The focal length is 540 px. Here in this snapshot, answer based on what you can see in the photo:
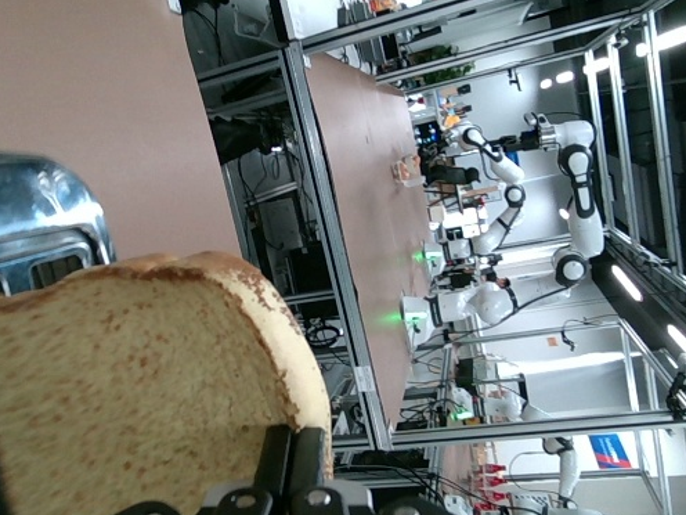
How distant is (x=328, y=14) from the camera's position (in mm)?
1803

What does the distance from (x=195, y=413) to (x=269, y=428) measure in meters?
0.03

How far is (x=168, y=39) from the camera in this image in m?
0.75

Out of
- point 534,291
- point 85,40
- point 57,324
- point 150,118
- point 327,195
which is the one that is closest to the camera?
point 57,324

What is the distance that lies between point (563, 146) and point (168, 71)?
1.56 metres

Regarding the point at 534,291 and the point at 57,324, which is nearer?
the point at 57,324

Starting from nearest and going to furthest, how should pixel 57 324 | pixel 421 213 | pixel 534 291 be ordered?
pixel 57 324, pixel 534 291, pixel 421 213

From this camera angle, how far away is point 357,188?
1803 mm

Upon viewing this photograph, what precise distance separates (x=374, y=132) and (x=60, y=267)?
207.7 centimetres

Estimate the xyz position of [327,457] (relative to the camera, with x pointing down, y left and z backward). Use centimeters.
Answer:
(5.6, 0.5, -14.9)

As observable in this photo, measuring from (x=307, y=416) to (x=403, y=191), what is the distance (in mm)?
2626

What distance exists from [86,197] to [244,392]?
0.629ft

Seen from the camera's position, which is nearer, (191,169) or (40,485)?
(40,485)

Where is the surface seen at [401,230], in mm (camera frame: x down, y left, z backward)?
(-125, -270, -2495)

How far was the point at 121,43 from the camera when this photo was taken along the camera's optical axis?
646 millimetres

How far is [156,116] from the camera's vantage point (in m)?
0.69

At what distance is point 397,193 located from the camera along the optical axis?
2.58m

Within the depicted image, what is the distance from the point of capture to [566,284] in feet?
6.66

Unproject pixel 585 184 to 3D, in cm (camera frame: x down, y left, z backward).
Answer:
(-25.6, -85.3, -189.8)

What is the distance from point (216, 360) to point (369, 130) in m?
2.08

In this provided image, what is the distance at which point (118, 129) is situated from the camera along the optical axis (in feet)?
2.01

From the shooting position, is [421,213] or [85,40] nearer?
[85,40]

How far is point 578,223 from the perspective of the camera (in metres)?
1.94
